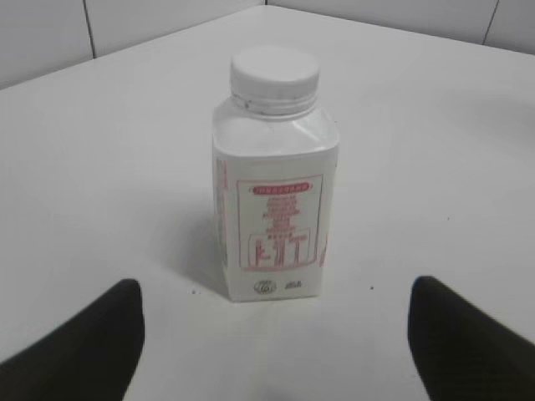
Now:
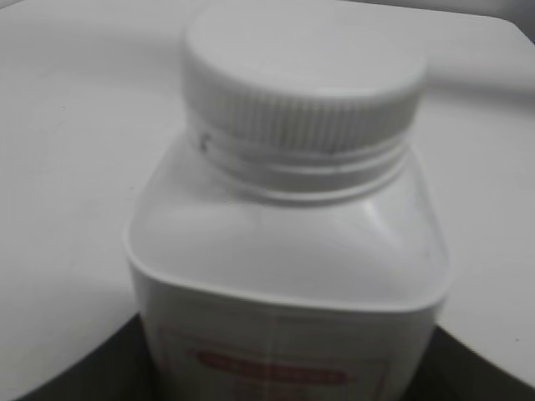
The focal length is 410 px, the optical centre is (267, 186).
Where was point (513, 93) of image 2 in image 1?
out of view
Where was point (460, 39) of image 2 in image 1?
out of view
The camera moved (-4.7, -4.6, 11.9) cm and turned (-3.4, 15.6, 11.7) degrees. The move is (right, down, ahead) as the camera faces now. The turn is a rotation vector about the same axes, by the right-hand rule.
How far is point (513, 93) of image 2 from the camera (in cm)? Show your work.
Same point in image 1: out of view, so can't triangulate
Depth by eye ≈ 34.0 cm
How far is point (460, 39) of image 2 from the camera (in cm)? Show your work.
Same point in image 1: out of view, so can't triangulate
Depth by eye ≈ 44.0 cm
